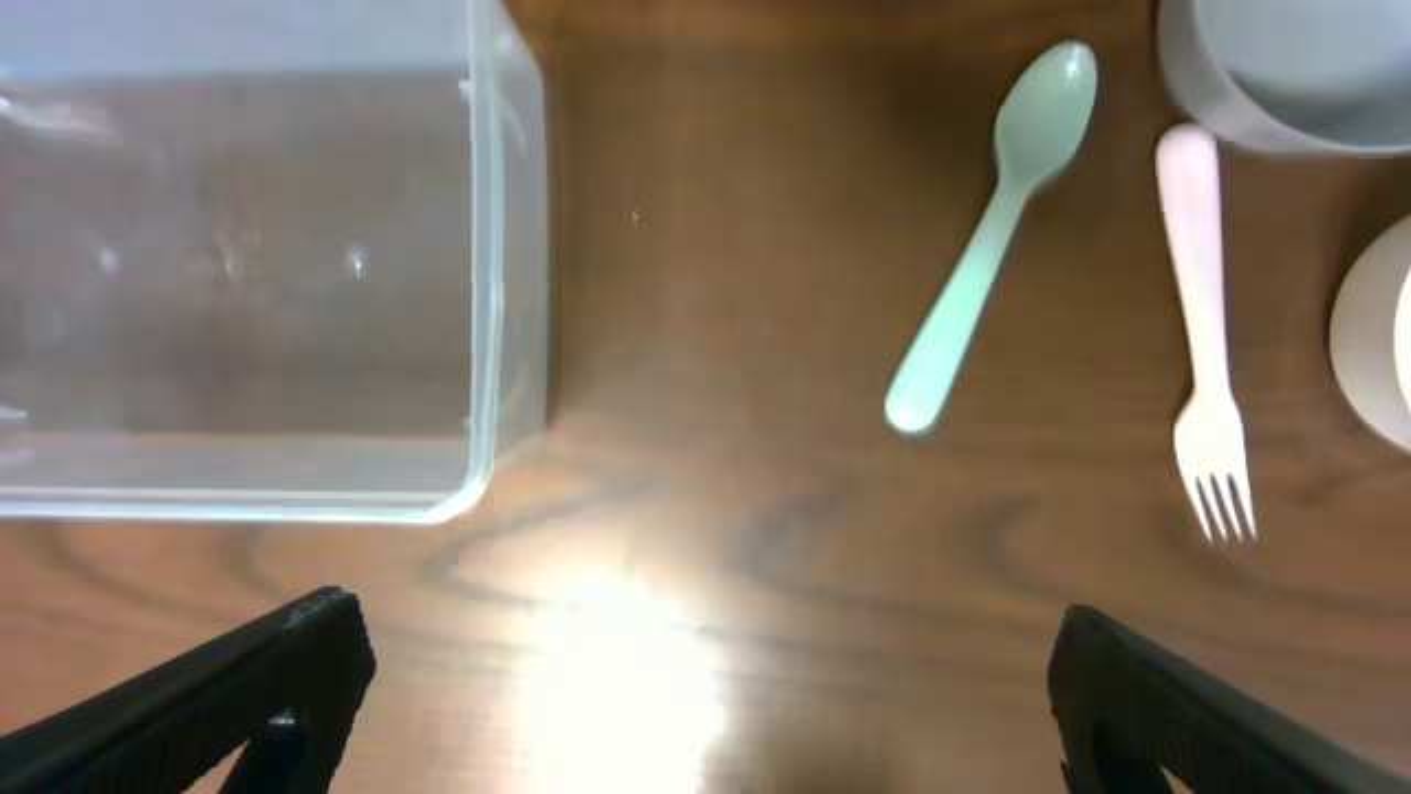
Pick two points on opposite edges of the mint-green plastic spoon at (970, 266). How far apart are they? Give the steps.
Physical size ≈ 16.2 cm
Endpoints: (891, 425), (1082, 42)
Size in pixels = √((1082 − 891)² + (425 − 42)²) = 428 px
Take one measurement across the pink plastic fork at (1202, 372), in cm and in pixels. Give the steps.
Physical size ≈ 16.6 cm
Endpoints: (1177, 127), (1221, 544)
Size in pixels = √((1221 − 1177)² + (544 − 127)²) = 419 px
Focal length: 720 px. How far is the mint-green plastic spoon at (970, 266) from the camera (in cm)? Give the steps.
Distance from the camera = focal length × physical size / size in pixels = 720 × 16.2 / 428 = 27.3 cm
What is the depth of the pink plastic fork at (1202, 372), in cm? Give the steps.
Distance from the camera = focal length × physical size / size in pixels = 720 × 16.6 / 419 = 28.5 cm
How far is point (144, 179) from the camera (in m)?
0.319
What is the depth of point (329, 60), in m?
0.307
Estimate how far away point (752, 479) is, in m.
0.303
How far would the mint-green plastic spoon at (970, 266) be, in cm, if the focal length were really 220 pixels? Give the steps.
Distance from the camera = focal length × physical size / size in pixels = 220 × 16.2 / 428 = 8.3 cm
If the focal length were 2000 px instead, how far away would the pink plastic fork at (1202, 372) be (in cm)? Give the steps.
Distance from the camera = focal length × physical size / size in pixels = 2000 × 16.6 / 419 = 79.2 cm
